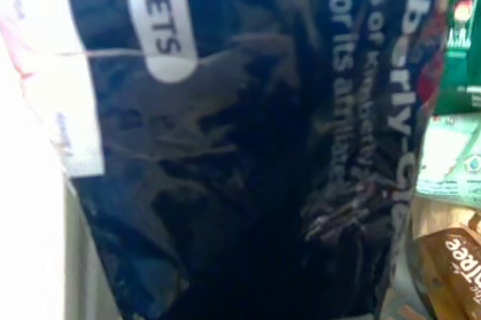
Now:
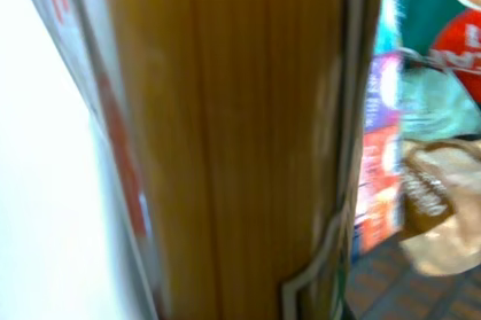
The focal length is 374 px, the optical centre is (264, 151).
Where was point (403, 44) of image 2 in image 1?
[472, 81]
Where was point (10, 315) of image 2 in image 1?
out of view
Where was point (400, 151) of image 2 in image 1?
[459, 219]
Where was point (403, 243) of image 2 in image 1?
out of view
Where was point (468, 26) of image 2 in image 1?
out of view
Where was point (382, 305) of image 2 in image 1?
out of view
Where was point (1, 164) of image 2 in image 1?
out of view
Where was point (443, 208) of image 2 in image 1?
out of view
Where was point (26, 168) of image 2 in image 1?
out of view
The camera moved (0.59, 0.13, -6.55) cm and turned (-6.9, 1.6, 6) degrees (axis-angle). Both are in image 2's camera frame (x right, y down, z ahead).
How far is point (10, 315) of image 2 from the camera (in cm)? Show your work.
Same point in image 1: out of view, so can't triangulate
Depth by eye ~ 29.4 cm
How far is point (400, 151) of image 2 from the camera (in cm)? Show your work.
Same point in image 1: (459, 219)
Lens distortion: small
Without the rotation = (459, 219) rotated by (6.9, -1.6, -6) degrees = (447, 153)
Parallax in x = 447 - 400 = 47 px
Pixels from centre = 447 - 264 = 183 px
Depth = (focal length * move right - pixels from centre * move ahead) / parallax = (374 * 0.59 - 183 * (-6.55)) / 47 = (220.66 - (-1198.65)) / 47 = 1419.31 / 47 = 30.2 cm
